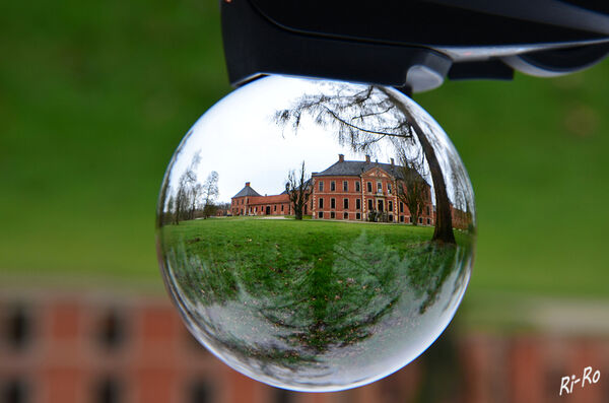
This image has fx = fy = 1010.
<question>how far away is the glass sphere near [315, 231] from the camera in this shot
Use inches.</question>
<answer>About 9.8 in.</answer>
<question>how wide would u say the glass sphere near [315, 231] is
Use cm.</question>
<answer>Best guess: 8.0 cm.</answer>
